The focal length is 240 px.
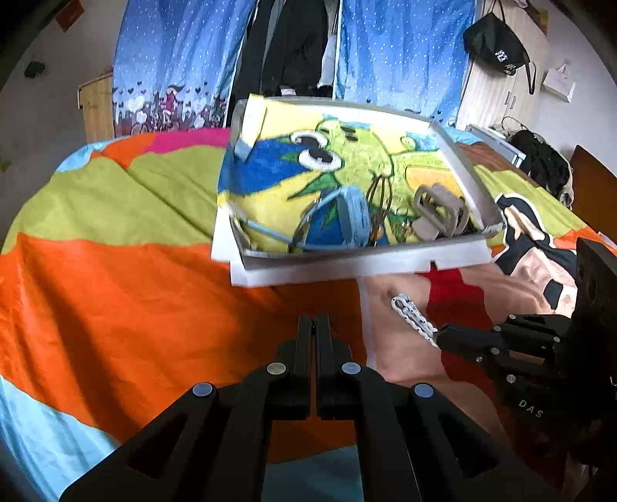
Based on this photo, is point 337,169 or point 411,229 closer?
point 411,229

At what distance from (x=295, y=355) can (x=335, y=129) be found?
0.327 m

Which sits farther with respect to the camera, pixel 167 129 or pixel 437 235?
pixel 167 129

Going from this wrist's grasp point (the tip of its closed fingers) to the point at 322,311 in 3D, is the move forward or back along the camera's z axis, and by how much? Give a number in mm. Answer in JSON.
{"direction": "forward", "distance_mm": 71}

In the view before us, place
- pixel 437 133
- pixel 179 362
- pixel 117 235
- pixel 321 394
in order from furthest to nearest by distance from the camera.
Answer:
pixel 437 133, pixel 117 235, pixel 179 362, pixel 321 394

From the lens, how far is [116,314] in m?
0.147

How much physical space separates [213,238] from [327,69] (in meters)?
1.053

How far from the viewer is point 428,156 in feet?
1.063

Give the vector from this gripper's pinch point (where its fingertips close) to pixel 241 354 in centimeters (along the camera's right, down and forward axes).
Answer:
(-4.7, 3.1, 2.1)

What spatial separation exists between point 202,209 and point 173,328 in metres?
0.138

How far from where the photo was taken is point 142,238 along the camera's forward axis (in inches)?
7.85

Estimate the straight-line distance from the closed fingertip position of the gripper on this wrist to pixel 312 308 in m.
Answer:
0.071

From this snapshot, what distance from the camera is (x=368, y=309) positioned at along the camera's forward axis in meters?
0.206

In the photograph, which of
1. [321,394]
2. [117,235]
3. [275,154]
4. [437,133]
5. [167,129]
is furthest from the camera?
[167,129]

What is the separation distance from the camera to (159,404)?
0.381 ft

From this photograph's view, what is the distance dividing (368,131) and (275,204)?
0.697 ft

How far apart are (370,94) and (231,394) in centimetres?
110.0

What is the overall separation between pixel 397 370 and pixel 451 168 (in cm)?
33.0

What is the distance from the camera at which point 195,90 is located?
2.258 feet

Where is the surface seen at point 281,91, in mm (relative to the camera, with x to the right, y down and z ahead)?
(-123, -743, 845)

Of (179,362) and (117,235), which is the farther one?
(117,235)

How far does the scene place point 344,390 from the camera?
0.236 feet

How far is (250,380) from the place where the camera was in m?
0.070

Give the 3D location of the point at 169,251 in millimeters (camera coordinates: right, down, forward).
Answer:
(-134, -8, 198)

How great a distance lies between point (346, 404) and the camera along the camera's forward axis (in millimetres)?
66

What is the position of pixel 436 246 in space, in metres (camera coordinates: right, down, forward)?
(0.144, -0.015, 0.242)

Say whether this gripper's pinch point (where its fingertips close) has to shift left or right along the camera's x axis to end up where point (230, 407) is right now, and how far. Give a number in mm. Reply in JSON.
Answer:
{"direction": "left", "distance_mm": 26}
